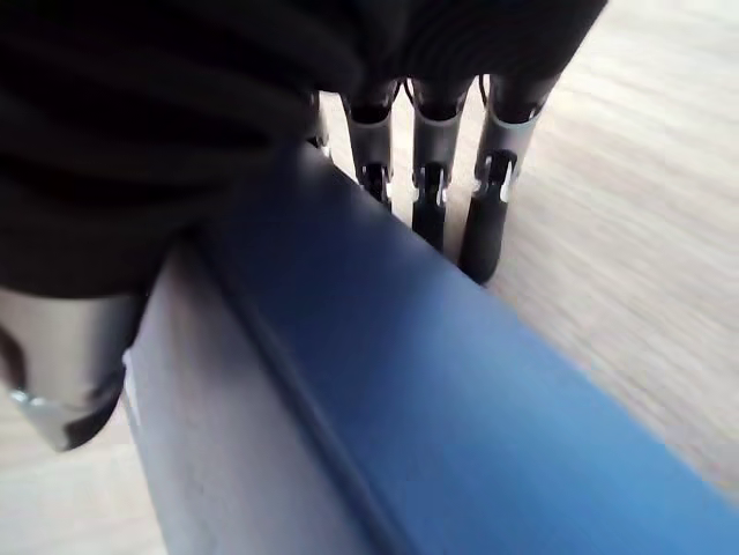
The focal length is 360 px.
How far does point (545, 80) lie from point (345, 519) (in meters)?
0.098

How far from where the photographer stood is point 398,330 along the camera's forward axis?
0.212 ft

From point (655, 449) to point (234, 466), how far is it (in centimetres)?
7.8

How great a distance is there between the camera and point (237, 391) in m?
0.067

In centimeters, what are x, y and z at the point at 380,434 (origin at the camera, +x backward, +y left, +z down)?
(-5.2, -0.4, 2.0)

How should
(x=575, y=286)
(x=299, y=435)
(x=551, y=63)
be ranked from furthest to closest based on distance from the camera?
(x=575, y=286)
(x=551, y=63)
(x=299, y=435)

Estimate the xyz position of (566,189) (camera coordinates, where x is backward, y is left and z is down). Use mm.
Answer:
(-223, -131, -65)

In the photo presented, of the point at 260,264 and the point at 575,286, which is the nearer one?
the point at 260,264

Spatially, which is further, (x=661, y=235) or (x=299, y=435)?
(x=661, y=235)

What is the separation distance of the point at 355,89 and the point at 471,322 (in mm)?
49

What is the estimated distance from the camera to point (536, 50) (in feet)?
0.232

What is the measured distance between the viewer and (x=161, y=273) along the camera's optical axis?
0.080 m

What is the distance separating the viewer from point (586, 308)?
0.180 m

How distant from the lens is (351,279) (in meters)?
0.071

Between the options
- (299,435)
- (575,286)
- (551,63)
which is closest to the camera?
(299,435)

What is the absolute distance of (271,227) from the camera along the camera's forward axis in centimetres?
7.7

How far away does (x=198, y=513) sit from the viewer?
118mm

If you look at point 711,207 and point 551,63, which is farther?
point 711,207

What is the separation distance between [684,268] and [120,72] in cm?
23.4

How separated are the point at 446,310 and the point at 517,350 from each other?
0.016m

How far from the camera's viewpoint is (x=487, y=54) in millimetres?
70

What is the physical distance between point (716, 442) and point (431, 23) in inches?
7.24

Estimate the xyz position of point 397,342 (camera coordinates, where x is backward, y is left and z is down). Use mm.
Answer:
(-63, -8, 8)
